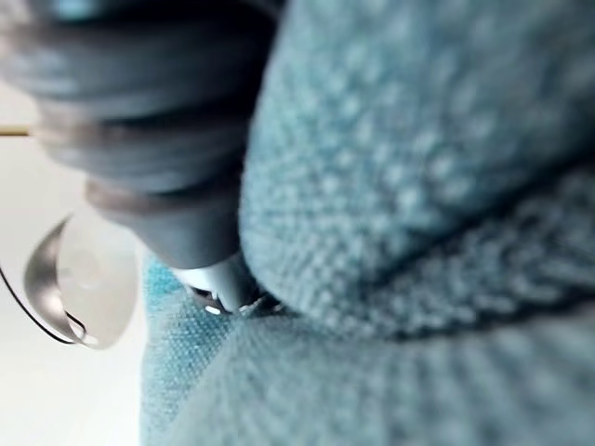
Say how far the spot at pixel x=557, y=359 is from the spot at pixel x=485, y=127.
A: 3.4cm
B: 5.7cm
A
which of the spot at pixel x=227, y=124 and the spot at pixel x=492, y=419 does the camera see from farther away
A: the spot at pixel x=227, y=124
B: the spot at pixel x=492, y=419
A
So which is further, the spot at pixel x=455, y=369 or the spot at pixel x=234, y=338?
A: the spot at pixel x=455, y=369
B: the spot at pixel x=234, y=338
B
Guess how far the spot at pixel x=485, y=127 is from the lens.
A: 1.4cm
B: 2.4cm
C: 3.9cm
C
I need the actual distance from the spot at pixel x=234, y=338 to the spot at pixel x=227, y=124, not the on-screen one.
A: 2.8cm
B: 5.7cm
B
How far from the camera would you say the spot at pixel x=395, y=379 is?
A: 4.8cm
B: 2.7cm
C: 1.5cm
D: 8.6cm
A
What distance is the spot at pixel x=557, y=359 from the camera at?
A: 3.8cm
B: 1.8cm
A
